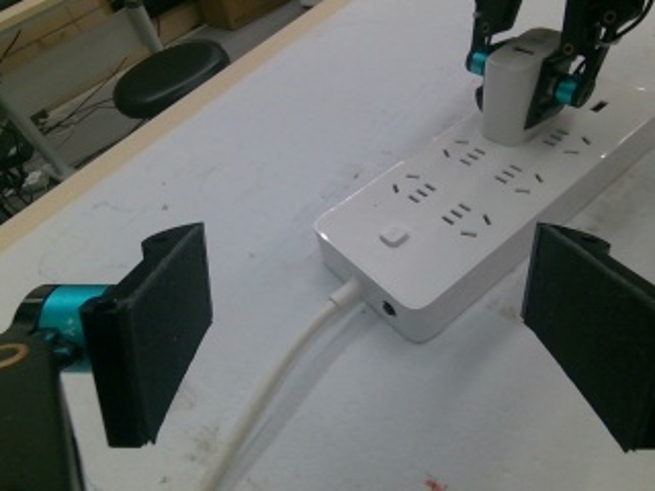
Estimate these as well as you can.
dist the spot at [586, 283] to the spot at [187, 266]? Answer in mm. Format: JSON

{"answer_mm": 79}

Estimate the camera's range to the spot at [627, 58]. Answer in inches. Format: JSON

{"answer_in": 13.7}

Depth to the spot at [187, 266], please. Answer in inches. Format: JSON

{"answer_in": 3.7}

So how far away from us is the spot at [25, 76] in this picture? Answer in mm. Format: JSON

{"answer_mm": 1526}

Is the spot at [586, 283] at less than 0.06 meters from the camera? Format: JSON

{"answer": false}

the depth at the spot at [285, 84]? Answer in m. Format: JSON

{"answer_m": 0.439}

